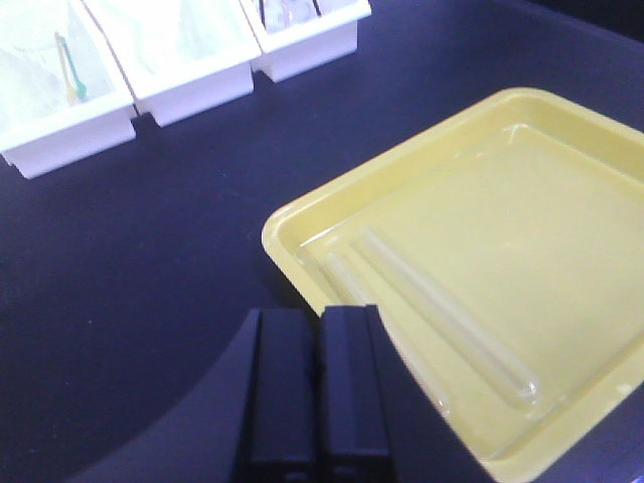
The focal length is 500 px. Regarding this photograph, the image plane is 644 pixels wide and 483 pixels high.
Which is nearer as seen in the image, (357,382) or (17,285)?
(357,382)

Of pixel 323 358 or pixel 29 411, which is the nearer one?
pixel 323 358

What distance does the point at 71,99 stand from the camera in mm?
656

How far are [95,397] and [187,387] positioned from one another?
0.226ft

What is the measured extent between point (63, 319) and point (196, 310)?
0.377 ft

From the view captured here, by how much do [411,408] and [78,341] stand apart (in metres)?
0.388

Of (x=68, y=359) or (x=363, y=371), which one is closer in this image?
(x=363, y=371)

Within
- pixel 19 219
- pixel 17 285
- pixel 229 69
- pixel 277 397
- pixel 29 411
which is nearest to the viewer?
pixel 277 397

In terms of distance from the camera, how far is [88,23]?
0.580m

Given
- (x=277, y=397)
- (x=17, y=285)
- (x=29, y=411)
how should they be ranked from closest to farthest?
(x=277, y=397) < (x=29, y=411) < (x=17, y=285)

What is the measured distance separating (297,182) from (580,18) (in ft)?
1.556

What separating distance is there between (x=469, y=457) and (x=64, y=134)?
580mm

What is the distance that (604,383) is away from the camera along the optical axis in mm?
294

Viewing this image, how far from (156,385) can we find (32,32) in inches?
21.11

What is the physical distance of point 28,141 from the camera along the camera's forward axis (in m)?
0.523

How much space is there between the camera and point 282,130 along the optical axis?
579mm

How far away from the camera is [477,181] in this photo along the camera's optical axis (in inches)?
18.48

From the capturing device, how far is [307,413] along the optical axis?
3.23 inches

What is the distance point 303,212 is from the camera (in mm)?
429

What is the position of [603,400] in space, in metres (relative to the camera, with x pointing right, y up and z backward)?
(0.165, -0.104, -0.287)

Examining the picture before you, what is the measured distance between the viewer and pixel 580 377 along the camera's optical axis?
32.7 centimetres

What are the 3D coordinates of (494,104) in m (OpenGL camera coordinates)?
(0.182, 0.117, -0.503)

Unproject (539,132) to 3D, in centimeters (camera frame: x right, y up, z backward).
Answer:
(23.0, 8.9, -50.9)
